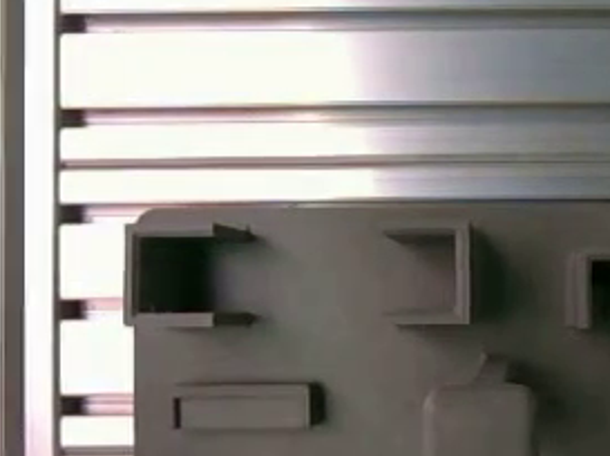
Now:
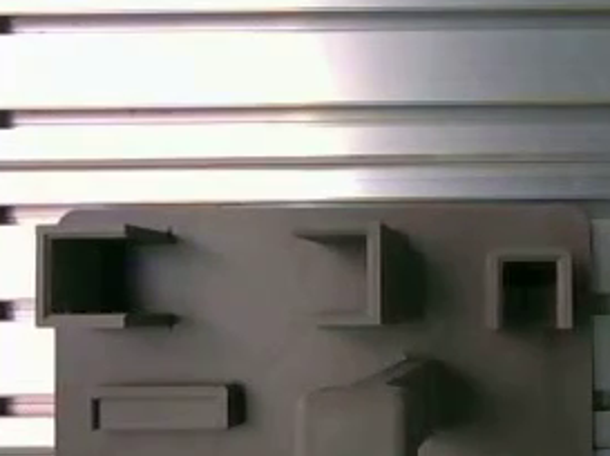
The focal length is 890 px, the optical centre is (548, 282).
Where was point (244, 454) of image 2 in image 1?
[325, 453]
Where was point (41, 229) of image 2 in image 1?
[129, 227]
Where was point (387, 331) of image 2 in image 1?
[470, 330]
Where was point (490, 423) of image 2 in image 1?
[569, 422]
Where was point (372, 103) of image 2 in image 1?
[449, 102]
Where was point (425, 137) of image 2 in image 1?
[503, 136]
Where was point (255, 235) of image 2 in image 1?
[334, 234]
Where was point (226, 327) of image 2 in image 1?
[305, 326]
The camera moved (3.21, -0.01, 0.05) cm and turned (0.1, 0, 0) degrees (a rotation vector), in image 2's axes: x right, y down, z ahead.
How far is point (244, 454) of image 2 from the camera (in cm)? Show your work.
Same point in image 1: (325, 453)
Lens distortion: small
With the camera's turn undone = (325, 453) rotated by (-0.1, 0, 0) degrees = (325, 455)
Shift in x = 325 - 244 = 81 px
Pixels from centre = 325 - 548 = -223 px
Depth = (focal length * move right - pixels from centre * move ahead) / shift = (890 * 3.21 - (-223) * 0.05) / 81 = (2856.9 - (-11.15)) / 81 = 2868.05 / 81 = 35.4 cm
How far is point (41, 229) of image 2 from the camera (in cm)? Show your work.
Same point in image 1: (129, 227)
Lens distortion: too large to triangulate
Depth by eye: about 32.4 cm
